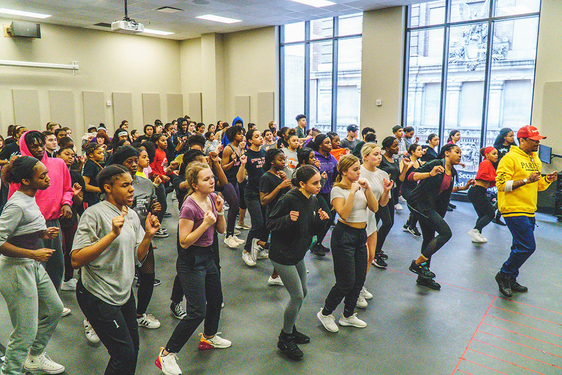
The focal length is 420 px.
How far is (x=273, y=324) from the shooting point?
3.90m

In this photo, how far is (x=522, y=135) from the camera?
4.40 m

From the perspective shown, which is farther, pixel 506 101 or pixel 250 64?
pixel 250 64

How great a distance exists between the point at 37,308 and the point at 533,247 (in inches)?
179

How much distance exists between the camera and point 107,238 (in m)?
2.26

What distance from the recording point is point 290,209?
327cm

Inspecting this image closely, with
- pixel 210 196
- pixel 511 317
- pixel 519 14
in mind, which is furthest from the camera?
pixel 519 14

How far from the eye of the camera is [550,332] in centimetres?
376

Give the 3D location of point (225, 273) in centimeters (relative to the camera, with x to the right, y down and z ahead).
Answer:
(-69, 106, 515)

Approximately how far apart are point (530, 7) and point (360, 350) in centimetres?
841

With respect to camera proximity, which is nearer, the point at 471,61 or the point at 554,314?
the point at 554,314

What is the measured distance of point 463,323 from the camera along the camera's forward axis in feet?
12.8

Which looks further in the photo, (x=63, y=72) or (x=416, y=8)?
(x=63, y=72)

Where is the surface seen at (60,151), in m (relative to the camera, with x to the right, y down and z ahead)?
(-2.58, -0.43, 4.87)

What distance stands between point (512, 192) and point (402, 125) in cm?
646

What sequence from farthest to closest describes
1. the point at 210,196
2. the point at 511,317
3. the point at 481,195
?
the point at 481,195 > the point at 511,317 > the point at 210,196

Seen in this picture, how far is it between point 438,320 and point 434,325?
110 millimetres

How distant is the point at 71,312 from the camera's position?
408 cm

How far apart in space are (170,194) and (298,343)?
7.04 metres

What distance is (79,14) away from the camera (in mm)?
10453

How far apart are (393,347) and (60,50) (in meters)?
12.2

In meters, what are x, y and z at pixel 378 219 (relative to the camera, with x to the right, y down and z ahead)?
(1.20, 0.39, 5.13)

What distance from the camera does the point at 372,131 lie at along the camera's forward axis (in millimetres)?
8469
